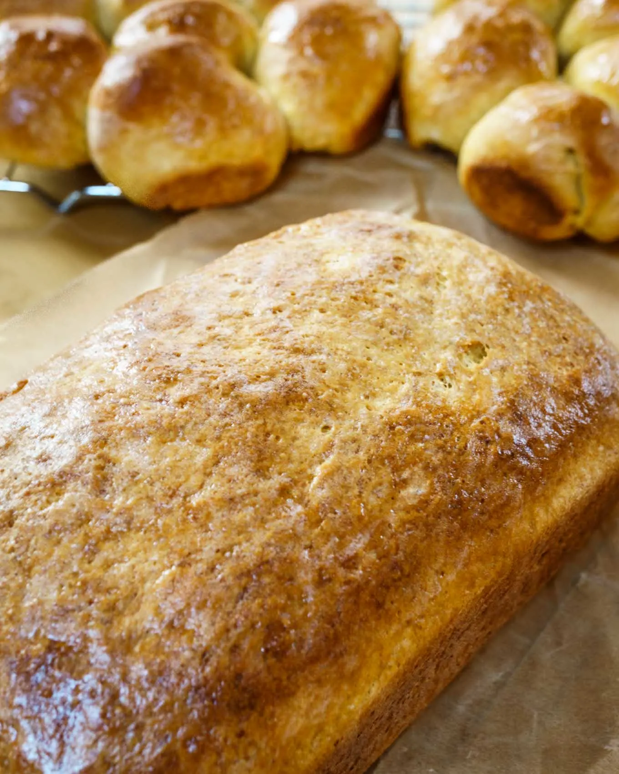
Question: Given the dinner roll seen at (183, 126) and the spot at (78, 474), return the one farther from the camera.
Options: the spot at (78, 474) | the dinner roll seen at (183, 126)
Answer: the dinner roll seen at (183, 126)

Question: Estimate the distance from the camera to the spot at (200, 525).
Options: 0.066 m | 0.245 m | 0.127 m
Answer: 0.245 m

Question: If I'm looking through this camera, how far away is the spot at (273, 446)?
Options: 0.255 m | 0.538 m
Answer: 0.255 m

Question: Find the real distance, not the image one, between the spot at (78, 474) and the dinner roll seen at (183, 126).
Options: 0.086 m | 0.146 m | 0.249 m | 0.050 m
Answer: 0.146 m

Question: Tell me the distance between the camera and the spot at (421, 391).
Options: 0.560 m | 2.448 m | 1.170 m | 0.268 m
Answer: 0.268 m

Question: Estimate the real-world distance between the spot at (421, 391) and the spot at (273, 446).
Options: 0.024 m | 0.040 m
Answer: 0.040 m

